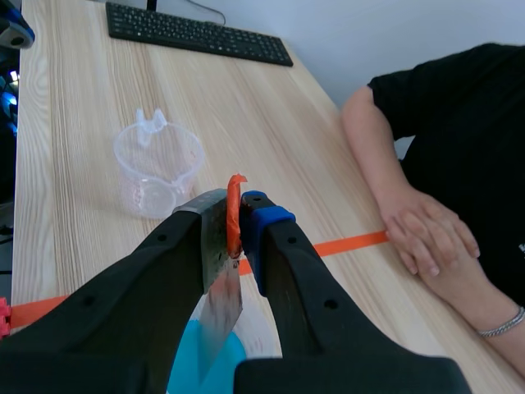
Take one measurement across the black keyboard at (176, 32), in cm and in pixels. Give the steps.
Real span ~ 41.2 cm
Endpoints: (108, 19), (289, 55)
Apparent span = sqrt((289 - 108)**2 + (55 - 19)**2) = 185 px
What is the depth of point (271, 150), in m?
0.556
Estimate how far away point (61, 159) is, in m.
0.397
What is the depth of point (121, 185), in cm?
40.4
